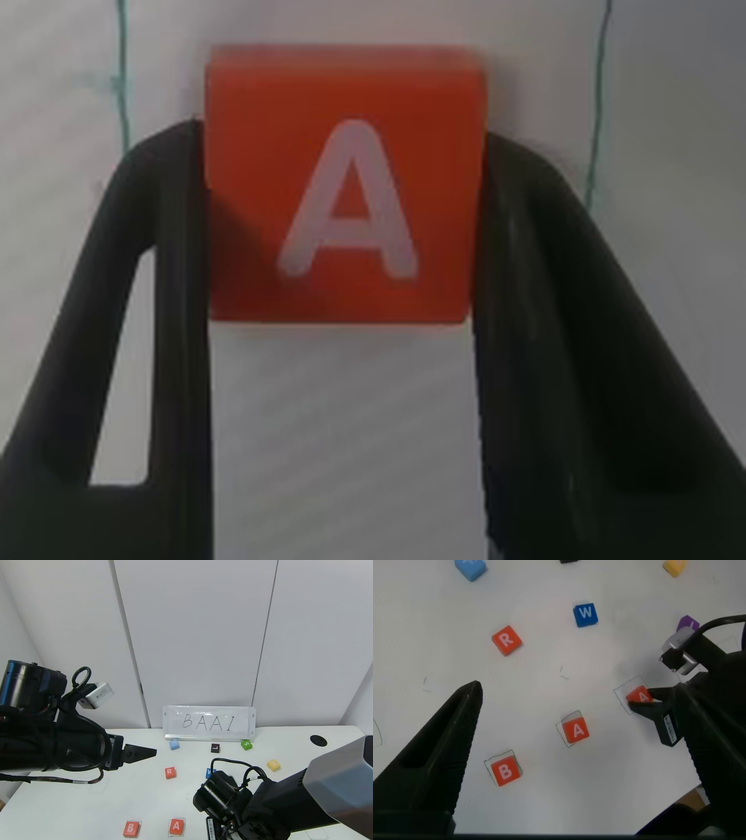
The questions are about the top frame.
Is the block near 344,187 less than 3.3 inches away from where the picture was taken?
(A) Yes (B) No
(B)
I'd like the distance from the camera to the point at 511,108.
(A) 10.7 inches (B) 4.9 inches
(B)
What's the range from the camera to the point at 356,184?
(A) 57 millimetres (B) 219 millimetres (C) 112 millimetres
(C)
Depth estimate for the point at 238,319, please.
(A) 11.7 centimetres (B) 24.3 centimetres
(A)
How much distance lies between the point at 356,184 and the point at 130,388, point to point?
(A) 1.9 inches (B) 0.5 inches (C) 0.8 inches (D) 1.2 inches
(A)
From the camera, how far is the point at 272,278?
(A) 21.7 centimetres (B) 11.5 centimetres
(B)
